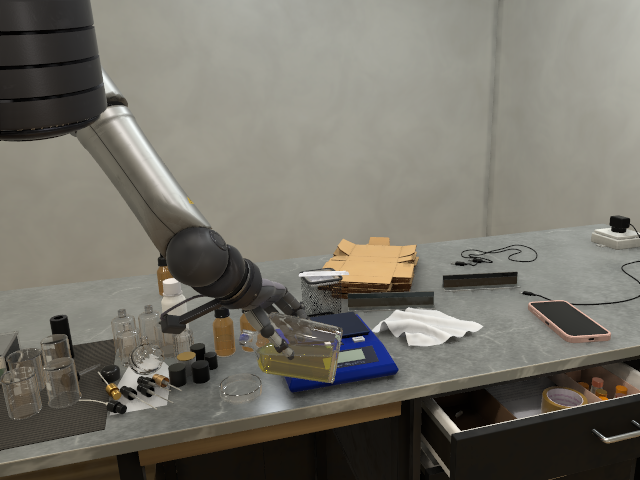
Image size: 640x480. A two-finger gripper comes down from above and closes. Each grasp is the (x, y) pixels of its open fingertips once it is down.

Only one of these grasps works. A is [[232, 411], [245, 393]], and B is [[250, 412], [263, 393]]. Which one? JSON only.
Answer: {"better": "A", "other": "finger_hits_object"}

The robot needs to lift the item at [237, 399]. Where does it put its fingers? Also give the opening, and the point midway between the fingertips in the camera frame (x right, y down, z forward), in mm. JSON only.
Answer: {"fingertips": [[234, 392], [248, 411]], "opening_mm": 56, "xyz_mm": [-110, 227, 726]}

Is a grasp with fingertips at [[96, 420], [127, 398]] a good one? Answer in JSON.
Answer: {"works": false, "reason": "blocked"}

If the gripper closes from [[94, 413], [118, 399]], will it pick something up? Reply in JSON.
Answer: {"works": false, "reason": "blocked"}

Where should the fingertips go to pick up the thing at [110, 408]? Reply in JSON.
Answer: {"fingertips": [[105, 417], [126, 403]]}

